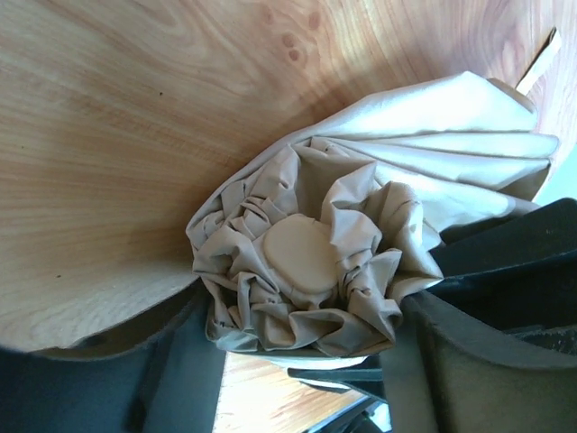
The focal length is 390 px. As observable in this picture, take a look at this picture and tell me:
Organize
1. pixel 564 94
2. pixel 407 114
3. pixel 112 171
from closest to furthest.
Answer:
1. pixel 112 171
2. pixel 407 114
3. pixel 564 94

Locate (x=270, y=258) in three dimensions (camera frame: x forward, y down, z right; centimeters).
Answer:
(10.2, 1.1, -0.5)

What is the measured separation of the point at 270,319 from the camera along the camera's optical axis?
10.1 centimetres

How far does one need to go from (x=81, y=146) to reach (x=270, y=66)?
56 millimetres

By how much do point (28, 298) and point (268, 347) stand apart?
0.063 metres

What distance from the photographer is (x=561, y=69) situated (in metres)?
0.328

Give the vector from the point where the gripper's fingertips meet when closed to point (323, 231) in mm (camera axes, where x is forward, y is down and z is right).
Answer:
(-43, -15, 4)

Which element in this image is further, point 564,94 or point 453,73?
point 564,94

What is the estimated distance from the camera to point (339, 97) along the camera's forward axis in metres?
0.143

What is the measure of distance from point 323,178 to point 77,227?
0.068 m

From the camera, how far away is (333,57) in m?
0.129

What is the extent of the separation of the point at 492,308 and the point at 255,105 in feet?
0.420

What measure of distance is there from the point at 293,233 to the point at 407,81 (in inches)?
4.02

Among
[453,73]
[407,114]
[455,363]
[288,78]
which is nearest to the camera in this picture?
[455,363]

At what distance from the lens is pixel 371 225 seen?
4.07 inches

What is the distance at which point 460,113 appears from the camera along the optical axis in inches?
6.23

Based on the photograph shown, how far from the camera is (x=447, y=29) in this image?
0.168 metres

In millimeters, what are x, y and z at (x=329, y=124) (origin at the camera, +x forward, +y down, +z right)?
(131, -31, 14)

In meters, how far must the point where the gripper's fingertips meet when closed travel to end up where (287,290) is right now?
0.048

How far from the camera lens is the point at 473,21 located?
0.587 ft

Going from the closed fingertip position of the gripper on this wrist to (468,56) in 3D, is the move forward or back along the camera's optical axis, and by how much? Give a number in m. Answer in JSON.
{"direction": "forward", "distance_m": 0.046}

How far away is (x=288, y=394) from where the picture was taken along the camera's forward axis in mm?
296

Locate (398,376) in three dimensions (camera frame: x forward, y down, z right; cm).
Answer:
(10.3, 4.3, 3.0)

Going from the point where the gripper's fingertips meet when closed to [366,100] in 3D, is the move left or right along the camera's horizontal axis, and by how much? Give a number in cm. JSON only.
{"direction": "right", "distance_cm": 2.2}

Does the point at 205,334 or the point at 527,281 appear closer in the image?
the point at 205,334

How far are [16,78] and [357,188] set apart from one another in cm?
8.2
